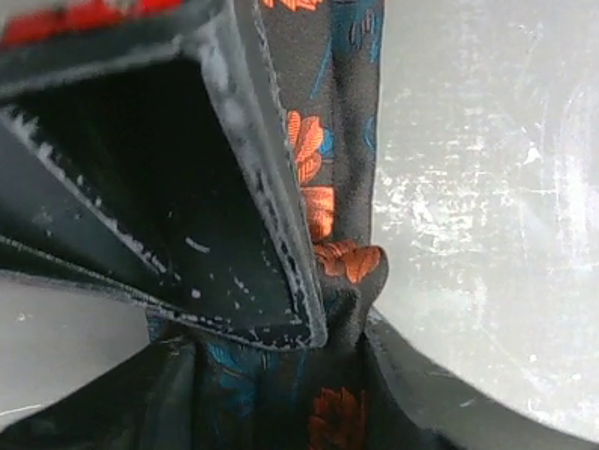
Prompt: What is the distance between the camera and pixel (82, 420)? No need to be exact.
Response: Roughly 0.08m

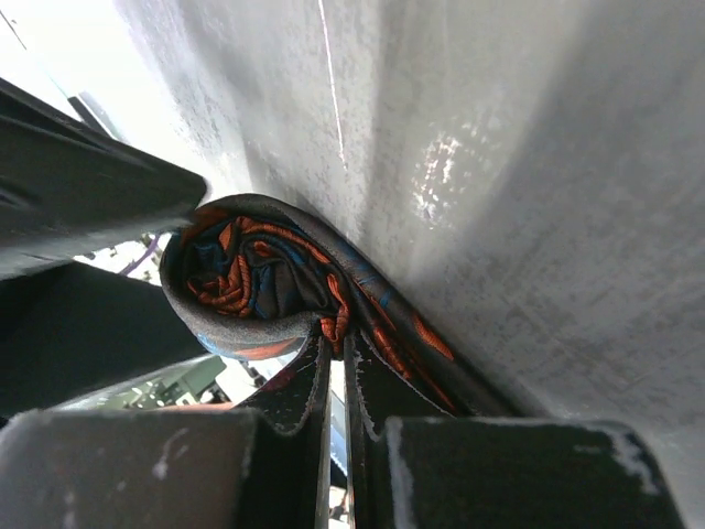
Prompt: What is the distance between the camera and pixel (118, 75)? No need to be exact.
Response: Roughly 0.22m

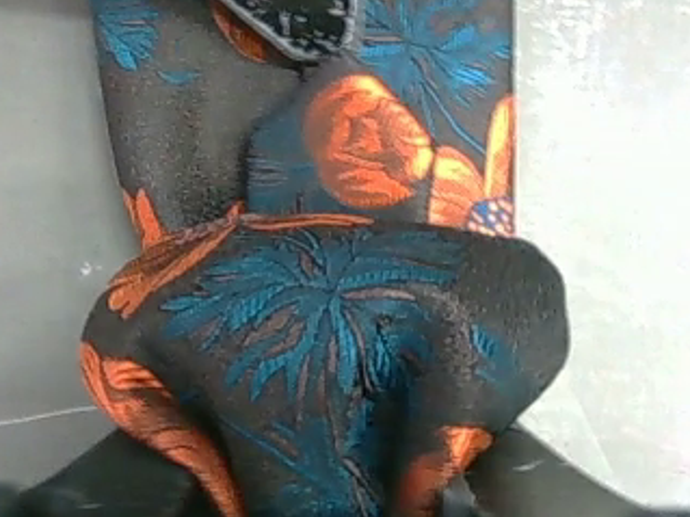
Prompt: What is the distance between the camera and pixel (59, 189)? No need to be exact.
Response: Roughly 0.15m

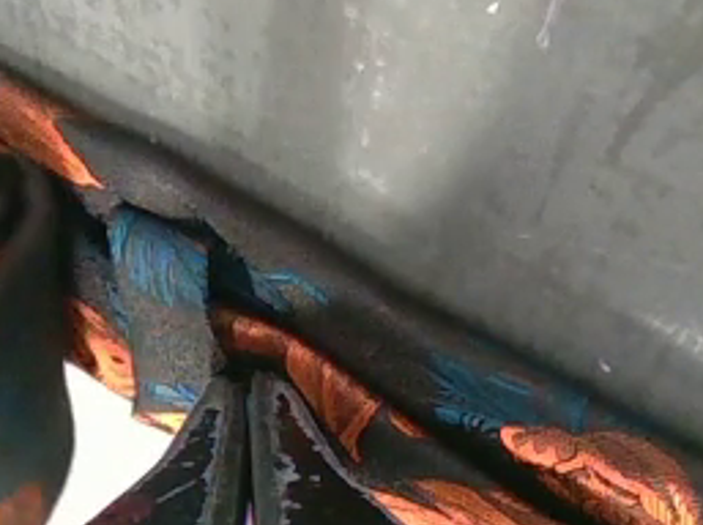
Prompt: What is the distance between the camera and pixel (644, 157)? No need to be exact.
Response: Roughly 0.09m

